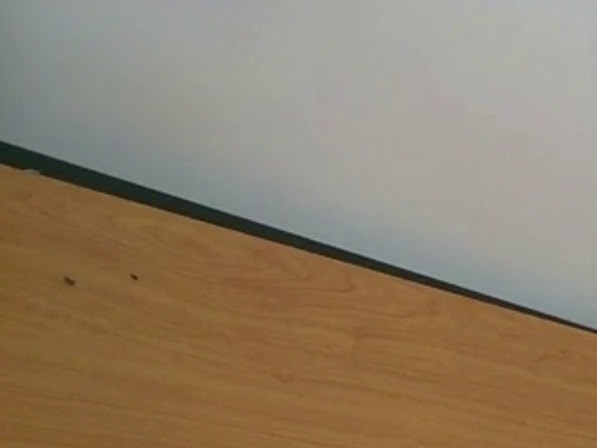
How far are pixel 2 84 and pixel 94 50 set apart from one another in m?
0.070

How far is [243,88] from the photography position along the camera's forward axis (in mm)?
460

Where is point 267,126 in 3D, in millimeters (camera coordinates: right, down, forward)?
(-18, -61, 477)

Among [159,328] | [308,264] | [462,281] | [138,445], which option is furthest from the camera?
[462,281]

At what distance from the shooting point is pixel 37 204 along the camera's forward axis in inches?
18.37

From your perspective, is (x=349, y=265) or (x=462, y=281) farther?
(x=462, y=281)

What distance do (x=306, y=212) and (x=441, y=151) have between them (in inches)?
4.21

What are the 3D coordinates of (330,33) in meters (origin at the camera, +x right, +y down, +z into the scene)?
(0.019, -0.109, 0.426)

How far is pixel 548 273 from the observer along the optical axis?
0.530 meters

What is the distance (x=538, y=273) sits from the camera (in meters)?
0.532

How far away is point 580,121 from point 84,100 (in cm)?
30.8

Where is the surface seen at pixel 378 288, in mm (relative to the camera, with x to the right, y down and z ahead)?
(55, 44, 504)

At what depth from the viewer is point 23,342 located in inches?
15.75

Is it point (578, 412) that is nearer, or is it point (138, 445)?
point (138, 445)

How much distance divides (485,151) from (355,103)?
0.289 feet

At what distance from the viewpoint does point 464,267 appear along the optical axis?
539 mm

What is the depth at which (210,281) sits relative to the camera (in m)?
0.465

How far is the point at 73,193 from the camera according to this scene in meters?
0.481

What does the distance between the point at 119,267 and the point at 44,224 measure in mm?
52

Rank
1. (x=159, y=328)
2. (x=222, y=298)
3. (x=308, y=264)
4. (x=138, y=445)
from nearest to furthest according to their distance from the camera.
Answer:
1. (x=138, y=445)
2. (x=159, y=328)
3. (x=222, y=298)
4. (x=308, y=264)

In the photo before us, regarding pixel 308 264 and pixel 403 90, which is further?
pixel 308 264

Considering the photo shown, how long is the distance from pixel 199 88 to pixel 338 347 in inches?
7.10

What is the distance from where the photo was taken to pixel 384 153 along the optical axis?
0.478 metres
